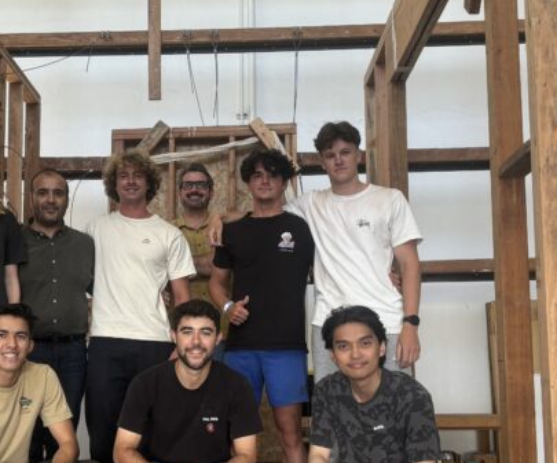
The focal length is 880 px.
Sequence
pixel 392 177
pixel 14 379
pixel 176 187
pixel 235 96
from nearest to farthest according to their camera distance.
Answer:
1. pixel 14 379
2. pixel 392 177
3. pixel 176 187
4. pixel 235 96

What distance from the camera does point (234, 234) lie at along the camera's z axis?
141 inches

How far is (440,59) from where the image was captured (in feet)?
23.0

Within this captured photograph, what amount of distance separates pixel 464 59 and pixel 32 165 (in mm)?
3624

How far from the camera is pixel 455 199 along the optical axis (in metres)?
6.85

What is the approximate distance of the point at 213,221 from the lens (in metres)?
3.65

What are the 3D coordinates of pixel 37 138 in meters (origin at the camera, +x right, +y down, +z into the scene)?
(-1.45, -0.56, 5.20)

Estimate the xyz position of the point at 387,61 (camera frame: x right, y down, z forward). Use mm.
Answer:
(544, -861, 4561)

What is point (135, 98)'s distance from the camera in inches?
272

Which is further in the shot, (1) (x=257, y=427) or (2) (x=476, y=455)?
(2) (x=476, y=455)

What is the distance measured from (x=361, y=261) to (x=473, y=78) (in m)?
3.98

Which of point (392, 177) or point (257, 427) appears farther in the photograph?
point (392, 177)

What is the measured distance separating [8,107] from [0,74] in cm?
35

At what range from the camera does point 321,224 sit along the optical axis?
3581mm

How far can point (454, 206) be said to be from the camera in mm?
6840

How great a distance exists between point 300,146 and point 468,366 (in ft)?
6.89

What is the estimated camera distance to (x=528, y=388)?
2819 mm

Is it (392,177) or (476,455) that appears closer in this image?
(392,177)

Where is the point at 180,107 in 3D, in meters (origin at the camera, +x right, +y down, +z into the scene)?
(-0.76, -0.96, 6.83)

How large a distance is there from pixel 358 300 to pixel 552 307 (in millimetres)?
1150

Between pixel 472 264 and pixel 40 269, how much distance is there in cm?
262

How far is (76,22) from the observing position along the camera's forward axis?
23.1 feet

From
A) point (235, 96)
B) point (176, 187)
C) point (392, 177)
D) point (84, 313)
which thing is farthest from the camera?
point (235, 96)
